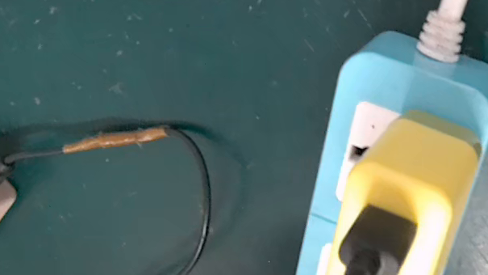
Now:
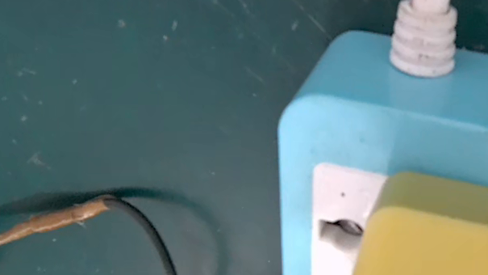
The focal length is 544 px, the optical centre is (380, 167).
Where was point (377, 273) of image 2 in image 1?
[392, 140]
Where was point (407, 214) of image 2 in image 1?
[416, 124]
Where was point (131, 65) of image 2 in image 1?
[218, 24]
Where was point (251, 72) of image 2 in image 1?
[307, 42]
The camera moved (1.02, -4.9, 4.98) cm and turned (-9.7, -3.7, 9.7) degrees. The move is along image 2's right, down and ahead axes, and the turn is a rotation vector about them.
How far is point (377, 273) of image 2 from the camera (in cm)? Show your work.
In image 1: (392, 140)
Lens distortion: small, but non-square pixels can throw off triangulation
Depth ≈ 8.6 cm
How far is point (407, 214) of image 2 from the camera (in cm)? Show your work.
In image 1: (416, 124)
Lens distortion: small
Corrected for the turn = (416, 124) rotated by (9.7, 3.7, -9.7) degrees = (437, 20)
Disparity in y = 20 - 214 = -194 px
Pixels from centre = 20 - 167 = -147 px
Depth = (focal length × move down - pixels from centre × move ahead) / disparity = (544 × (-4.9) - (-147) × 4.98) / (-194) = (-2665.6 - (-732.06)) / (-194) = -1933.54 / (-194) = 10.0 cm
